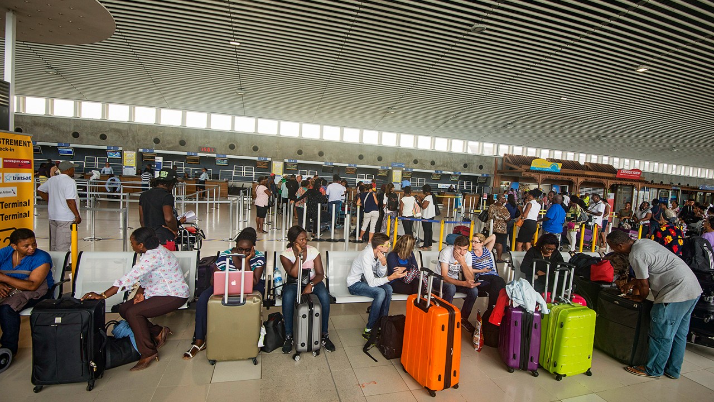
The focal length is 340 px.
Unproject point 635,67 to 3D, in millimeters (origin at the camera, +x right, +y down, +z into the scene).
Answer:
(6936, -3332, 8461)

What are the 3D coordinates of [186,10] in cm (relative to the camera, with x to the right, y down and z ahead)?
(-343, -383, 682)

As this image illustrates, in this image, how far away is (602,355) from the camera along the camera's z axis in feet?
11.9

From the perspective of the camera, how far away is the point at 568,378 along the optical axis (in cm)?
317

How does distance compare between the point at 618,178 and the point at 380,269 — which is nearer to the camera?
the point at 380,269

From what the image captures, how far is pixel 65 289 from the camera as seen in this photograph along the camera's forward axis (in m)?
4.37

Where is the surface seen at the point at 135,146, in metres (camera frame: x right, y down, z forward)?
(-12.68, -3.15, 19.45)

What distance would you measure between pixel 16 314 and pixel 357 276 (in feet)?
10.2

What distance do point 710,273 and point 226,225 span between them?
10.3m

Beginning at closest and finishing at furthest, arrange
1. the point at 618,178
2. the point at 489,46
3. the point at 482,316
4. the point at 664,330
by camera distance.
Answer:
the point at 664,330, the point at 482,316, the point at 489,46, the point at 618,178

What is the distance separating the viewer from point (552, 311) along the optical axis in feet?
10.5

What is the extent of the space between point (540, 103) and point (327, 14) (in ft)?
30.0

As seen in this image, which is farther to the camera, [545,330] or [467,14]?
[467,14]

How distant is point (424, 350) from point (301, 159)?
1998 cm

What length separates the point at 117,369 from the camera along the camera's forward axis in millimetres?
2902

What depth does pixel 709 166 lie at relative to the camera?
1294 inches

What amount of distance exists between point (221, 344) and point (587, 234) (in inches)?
492

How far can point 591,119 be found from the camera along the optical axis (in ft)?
46.8

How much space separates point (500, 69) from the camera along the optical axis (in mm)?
9375

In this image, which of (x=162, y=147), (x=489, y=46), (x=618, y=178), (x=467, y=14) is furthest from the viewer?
(x=618, y=178)

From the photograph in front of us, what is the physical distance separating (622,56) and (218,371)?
33.0 ft

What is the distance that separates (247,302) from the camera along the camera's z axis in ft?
9.86

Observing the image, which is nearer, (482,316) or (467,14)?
(482,316)
